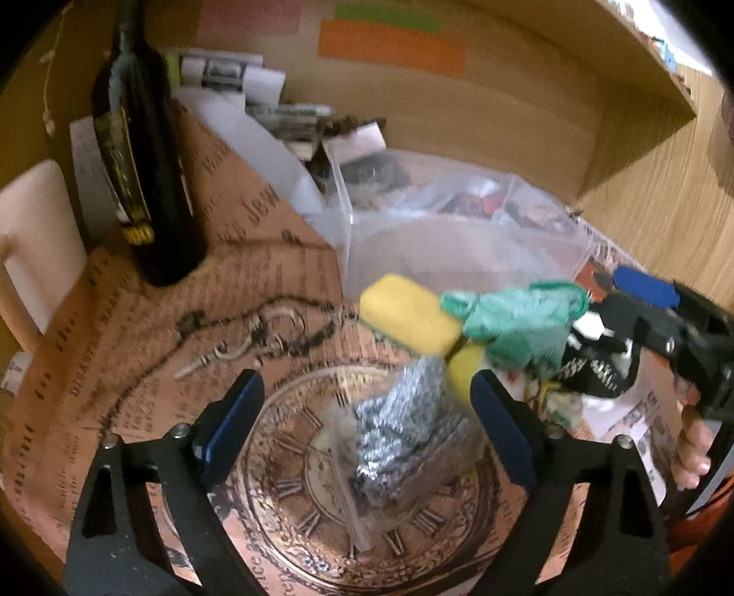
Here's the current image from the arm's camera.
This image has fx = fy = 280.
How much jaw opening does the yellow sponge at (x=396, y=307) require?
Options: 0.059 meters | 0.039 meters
0.039 meters
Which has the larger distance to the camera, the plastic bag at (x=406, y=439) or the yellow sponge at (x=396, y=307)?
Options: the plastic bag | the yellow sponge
the yellow sponge
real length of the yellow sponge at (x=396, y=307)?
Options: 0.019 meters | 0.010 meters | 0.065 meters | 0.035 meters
0.065 meters
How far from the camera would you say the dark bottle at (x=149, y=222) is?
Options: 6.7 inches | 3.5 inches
6.7 inches
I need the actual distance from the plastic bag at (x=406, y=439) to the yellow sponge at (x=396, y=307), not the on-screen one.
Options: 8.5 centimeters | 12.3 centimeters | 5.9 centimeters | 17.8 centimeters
8.5 centimeters
